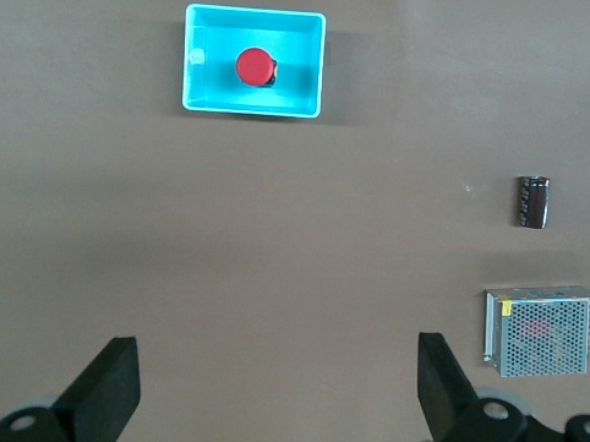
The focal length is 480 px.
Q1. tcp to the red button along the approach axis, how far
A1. roughly 33.2 centimeters

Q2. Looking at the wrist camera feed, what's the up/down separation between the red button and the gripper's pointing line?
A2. 13.9 centimeters up

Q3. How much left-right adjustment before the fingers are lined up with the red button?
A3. 4.8 centimeters to the left

